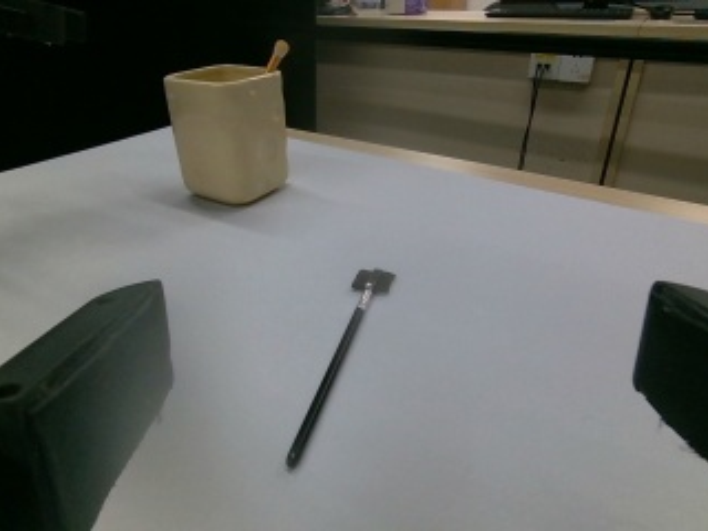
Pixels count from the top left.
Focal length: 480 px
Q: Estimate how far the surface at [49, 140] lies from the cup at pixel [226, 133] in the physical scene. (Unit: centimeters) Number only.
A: 68.4
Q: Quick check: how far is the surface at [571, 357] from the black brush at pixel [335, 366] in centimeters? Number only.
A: 12.9
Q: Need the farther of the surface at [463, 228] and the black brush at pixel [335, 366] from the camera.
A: surface at [463, 228]
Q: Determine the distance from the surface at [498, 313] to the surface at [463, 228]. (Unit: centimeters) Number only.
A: 11.7
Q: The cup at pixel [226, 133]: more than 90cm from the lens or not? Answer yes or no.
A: No.
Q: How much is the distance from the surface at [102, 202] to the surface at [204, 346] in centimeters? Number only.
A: 26.4
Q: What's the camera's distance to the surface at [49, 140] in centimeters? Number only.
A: 89.4
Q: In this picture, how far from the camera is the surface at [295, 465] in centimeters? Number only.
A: 20.6
